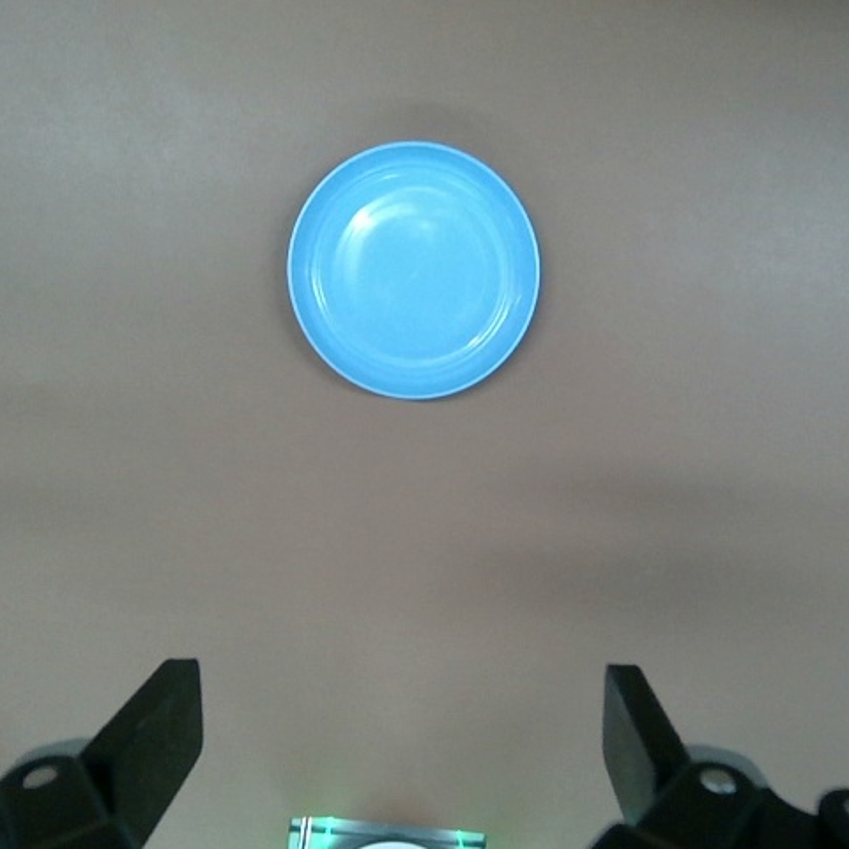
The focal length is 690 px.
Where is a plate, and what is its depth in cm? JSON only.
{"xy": [411, 252], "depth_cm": 55.4}
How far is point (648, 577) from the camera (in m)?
0.633
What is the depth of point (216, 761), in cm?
65.0
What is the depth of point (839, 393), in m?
0.606
